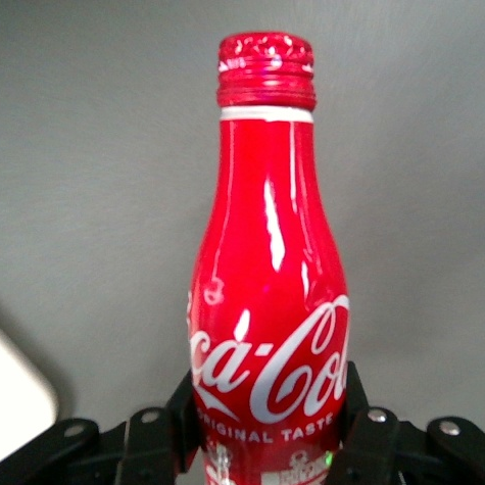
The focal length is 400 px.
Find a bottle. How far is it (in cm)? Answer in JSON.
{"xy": [267, 310], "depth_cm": 9.6}
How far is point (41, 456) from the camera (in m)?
0.090
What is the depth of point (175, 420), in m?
0.111
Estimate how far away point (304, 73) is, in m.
0.101
